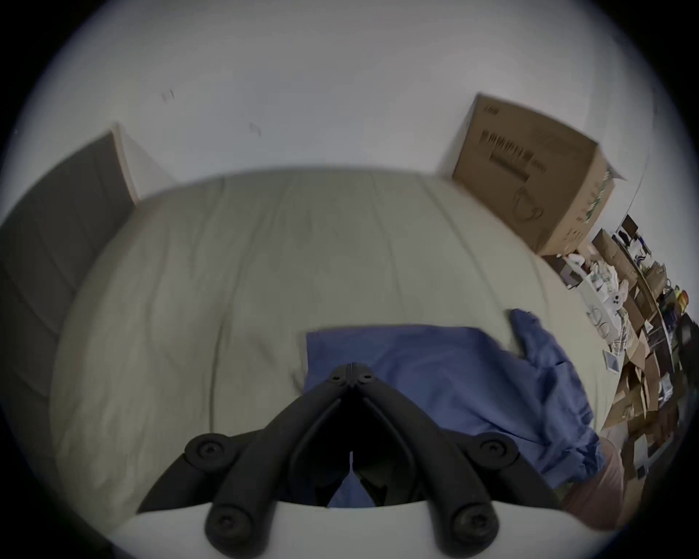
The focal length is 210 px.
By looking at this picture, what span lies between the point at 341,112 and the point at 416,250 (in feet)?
1.985

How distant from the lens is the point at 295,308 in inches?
11.47

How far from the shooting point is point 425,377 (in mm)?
246

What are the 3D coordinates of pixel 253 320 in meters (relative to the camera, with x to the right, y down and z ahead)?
(-0.135, 0.057, 0.269)

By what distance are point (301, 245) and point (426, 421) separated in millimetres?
362

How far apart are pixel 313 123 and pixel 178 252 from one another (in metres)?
0.622

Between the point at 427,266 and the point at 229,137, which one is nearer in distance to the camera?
the point at 427,266

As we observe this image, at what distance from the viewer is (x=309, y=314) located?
28.9 cm

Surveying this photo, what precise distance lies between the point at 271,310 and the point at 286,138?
670mm

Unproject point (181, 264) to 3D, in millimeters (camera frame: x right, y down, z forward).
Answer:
(-320, -30, 311)

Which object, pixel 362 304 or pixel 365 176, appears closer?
pixel 362 304

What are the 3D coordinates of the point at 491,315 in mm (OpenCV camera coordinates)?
(271, 68, 332)

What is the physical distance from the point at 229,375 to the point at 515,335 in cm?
48.0

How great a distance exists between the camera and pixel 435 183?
2.393 ft

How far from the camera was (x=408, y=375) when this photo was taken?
24.0 cm

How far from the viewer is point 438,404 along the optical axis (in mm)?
223

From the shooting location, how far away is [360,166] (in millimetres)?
724

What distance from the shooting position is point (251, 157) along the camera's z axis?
633 millimetres

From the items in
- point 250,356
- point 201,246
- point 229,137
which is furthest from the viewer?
point 229,137

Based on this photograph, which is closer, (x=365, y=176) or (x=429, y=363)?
(x=429, y=363)

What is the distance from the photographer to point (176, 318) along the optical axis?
24.4 centimetres

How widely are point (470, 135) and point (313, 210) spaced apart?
87.7cm

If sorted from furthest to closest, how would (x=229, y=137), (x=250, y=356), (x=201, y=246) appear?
1. (x=229, y=137)
2. (x=201, y=246)
3. (x=250, y=356)
